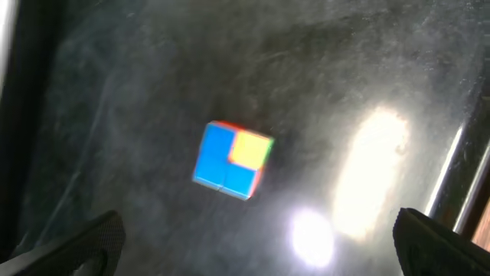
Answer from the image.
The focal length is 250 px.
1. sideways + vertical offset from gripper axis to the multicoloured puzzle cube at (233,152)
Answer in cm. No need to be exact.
It's 1 centimetre left and 3 centimetres down in the gripper's frame.
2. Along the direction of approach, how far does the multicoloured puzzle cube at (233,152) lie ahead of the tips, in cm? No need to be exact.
Approximately 11 centimetres.
